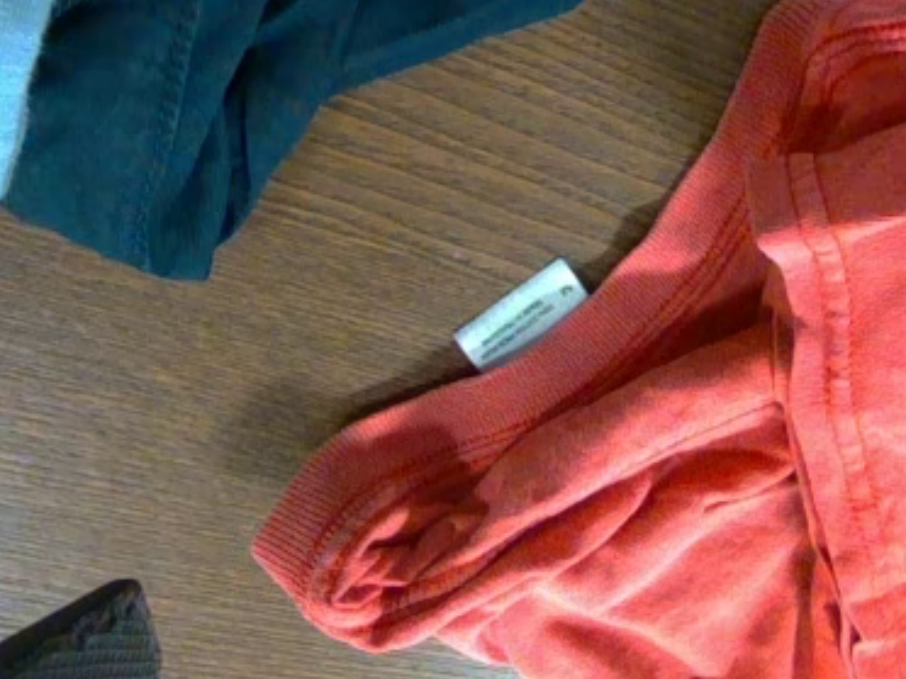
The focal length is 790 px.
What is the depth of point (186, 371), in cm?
18.5
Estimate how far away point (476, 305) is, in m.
0.195
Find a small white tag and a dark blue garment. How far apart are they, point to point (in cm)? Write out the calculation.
Small white tag: at (534, 305), depth ~ 19.7 cm
Dark blue garment: at (242, 6), depth ~ 13.8 cm
Offset in the image plane ~ 7.1 cm
Depth offset = 19.7 - 13.8 = 5.9 cm
Straight-line distance = sqrt(offset in the image plane**2 + depth offset**2) = sqrt(7.1**2 + 5.9**2) = 9.2 cm
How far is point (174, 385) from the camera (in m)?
0.186
